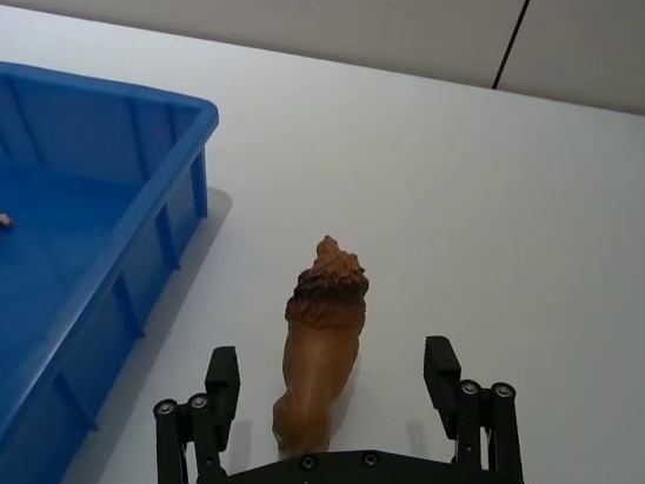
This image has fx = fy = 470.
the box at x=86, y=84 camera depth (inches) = 10.4
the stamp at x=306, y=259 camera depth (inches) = not in the image
